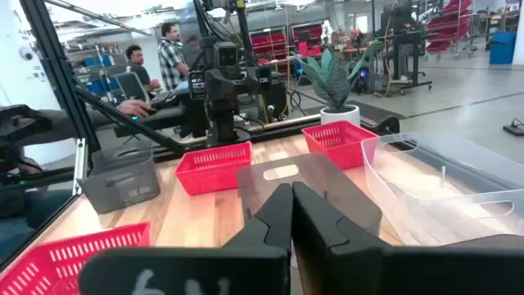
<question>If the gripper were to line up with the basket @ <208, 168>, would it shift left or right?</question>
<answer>left</answer>
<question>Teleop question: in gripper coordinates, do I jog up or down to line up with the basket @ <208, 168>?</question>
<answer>down</answer>
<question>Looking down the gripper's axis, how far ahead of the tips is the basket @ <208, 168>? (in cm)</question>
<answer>about 35.9 centimeters</answer>
